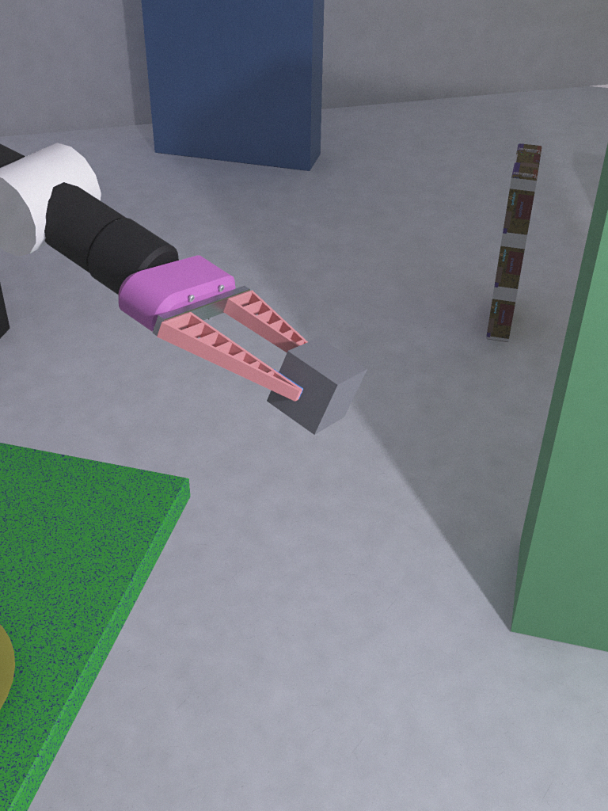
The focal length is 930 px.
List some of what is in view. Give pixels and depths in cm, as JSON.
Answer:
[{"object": "cube", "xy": [319, 384], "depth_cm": 56.9}]

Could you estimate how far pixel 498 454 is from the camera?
2.397 m

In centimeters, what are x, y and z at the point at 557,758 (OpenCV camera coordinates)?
(46.7, 64.9, 172.0)

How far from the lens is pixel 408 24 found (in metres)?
4.192

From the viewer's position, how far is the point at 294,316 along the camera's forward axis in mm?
2906

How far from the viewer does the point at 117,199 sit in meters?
3.545

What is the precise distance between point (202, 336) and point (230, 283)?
0.060 m

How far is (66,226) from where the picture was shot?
2.068 feet

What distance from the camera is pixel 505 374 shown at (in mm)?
2676

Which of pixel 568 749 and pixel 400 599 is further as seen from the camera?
pixel 400 599

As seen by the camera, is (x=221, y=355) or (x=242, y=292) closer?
(x=221, y=355)

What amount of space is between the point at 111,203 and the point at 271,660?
2.175m

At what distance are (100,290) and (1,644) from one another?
92.12 inches

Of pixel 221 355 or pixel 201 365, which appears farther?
pixel 201 365

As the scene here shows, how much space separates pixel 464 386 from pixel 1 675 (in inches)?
79.16

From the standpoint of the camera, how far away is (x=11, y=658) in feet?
2.527

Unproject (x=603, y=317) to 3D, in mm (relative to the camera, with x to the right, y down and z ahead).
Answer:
(470, -137, 1464)

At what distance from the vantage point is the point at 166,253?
0.623 m
